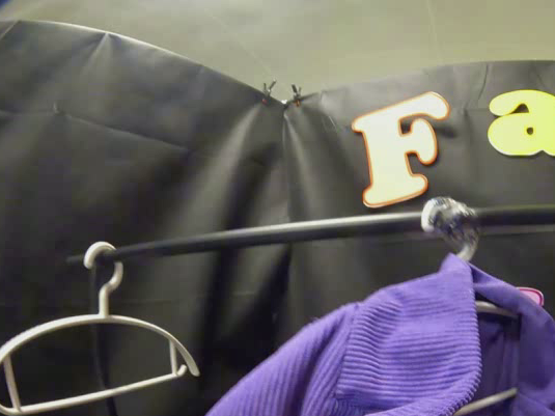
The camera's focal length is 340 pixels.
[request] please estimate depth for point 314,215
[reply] 85.7 centimetres.
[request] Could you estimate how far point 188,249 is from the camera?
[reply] 29.1 centimetres.
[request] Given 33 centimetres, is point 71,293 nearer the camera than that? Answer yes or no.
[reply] No.
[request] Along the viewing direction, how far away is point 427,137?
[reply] 70.4 centimetres.
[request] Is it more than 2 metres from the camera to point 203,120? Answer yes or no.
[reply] No.
